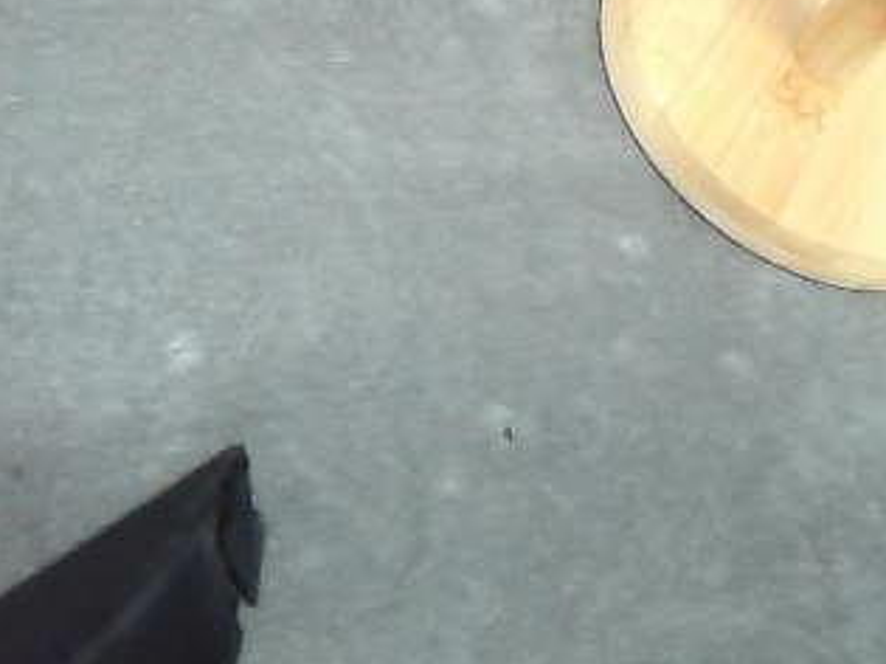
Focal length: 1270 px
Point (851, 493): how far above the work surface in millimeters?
Its height is 0 millimeters.
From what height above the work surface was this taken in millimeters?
It's 292 millimeters up.
